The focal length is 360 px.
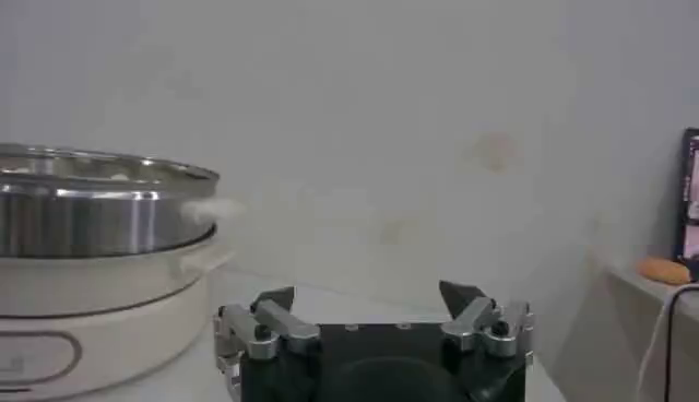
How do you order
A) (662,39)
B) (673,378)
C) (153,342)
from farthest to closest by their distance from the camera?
(662,39) > (673,378) > (153,342)

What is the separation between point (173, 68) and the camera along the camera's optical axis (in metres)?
0.70

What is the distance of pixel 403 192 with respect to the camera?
0.67m

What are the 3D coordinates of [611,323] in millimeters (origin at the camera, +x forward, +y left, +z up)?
(652, -469, -211)

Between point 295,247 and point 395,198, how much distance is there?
8.58 inches

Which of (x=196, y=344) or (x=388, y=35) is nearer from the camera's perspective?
(x=196, y=344)

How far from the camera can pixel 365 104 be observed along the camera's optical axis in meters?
0.66

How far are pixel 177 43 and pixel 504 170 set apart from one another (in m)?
0.66

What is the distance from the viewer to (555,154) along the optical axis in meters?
0.62

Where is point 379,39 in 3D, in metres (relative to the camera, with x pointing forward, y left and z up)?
(0.634, -0.045, 0.296)

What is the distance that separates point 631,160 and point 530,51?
0.25 m

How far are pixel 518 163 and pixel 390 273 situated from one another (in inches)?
12.03

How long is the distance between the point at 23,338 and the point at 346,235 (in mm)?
473

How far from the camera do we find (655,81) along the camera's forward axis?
1.937 ft

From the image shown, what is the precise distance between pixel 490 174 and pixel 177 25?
2.138ft

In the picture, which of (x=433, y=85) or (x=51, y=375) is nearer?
(x=51, y=375)

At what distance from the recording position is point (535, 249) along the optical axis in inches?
25.69

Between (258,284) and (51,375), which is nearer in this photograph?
(51,375)

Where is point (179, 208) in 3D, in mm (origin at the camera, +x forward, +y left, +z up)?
(385, 186, 0)

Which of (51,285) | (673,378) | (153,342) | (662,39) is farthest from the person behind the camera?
(662,39)

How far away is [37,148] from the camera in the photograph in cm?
50.4

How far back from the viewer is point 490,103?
24.61 inches

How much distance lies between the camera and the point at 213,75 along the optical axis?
69.0 centimetres
